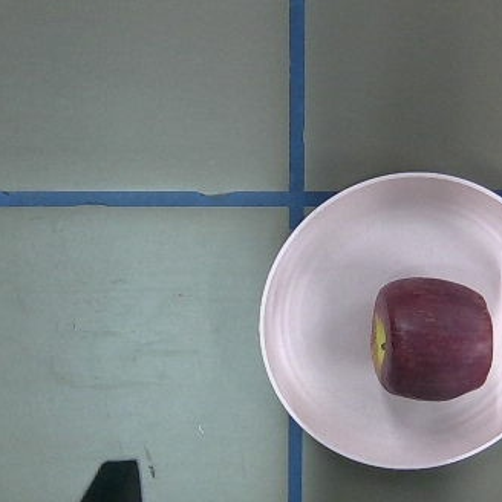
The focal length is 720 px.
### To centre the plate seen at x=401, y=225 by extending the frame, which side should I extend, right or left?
Right

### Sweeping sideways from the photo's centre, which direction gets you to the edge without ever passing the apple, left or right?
Left

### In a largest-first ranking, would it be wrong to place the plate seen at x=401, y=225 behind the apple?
Yes

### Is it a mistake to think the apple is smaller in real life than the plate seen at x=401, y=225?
No

